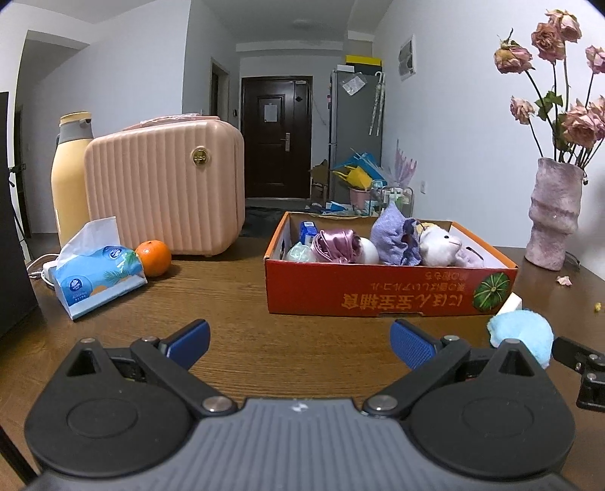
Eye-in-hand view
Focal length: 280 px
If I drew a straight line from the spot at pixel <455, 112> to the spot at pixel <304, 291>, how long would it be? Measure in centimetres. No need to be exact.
roughly 148 cm
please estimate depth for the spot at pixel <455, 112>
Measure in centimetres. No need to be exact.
roughly 123 cm
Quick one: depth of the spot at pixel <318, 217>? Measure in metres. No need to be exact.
roughly 0.51 m
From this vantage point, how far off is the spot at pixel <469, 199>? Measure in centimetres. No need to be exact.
roughly 118 cm
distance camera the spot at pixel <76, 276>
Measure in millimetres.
roughly 278 mm
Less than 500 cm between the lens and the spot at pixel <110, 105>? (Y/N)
Y
